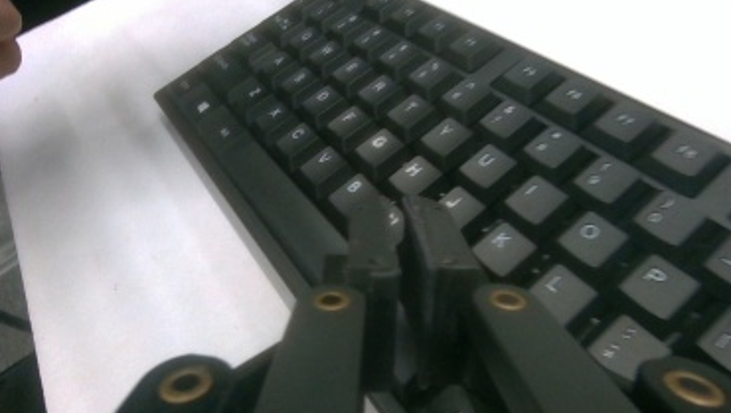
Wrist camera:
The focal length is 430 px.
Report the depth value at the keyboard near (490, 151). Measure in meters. Roughly 0.139 meters.
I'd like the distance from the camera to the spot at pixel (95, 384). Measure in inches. Roughly 5.7 inches.
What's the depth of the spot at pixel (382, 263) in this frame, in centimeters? Roughly 7.5 centimeters.
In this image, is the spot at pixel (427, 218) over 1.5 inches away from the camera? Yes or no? Yes.
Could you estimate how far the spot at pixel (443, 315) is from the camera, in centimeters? Roughly 7.4 centimeters.
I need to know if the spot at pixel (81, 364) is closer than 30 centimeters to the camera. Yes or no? Yes.
